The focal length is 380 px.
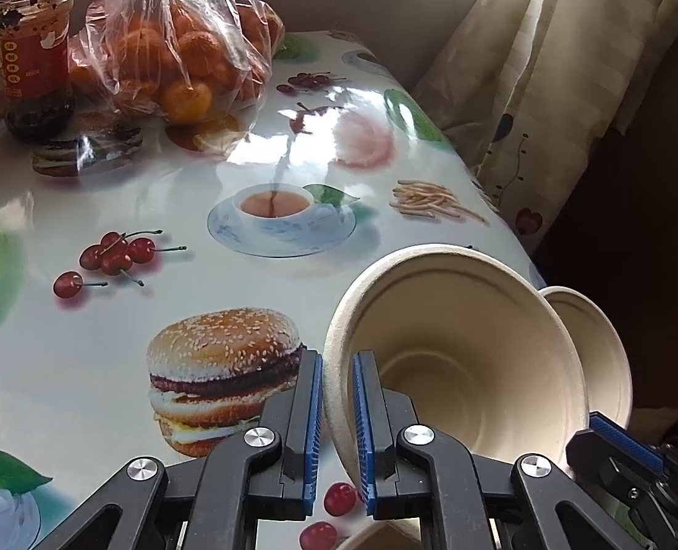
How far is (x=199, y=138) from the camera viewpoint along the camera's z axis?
10.99 inches

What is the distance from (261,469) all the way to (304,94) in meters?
0.371

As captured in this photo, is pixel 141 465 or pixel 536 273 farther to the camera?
pixel 536 273

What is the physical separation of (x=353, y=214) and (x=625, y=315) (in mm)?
834

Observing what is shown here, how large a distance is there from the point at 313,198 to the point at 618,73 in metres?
0.437

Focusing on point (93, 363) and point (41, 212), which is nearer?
point (93, 363)

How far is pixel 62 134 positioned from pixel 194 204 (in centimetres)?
14.0

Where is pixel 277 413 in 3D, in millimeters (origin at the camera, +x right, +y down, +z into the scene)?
(-15, 35, 92)

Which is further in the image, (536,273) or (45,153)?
(536,273)

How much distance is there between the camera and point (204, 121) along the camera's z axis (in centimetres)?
29.1

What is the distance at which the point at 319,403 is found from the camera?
0.098m

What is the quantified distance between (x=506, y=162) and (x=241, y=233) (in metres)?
0.387

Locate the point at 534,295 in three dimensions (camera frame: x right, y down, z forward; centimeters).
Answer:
(9.6, 1.1, 16.9)

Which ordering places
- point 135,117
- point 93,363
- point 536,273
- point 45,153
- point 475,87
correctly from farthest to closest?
point 475,87 > point 536,273 > point 135,117 > point 45,153 > point 93,363

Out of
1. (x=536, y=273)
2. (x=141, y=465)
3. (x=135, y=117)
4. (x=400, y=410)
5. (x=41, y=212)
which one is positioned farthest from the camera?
(x=536, y=273)

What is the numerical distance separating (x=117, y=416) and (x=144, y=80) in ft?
0.792

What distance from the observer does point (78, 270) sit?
18.8 cm

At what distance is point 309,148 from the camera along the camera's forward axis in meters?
0.318

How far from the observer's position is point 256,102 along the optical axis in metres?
0.332

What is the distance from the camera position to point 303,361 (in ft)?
0.375

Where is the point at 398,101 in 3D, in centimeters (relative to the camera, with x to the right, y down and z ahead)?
(6.9, -19.8, 40.0)

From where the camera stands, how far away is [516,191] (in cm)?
48.8

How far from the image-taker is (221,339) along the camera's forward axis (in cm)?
20.4
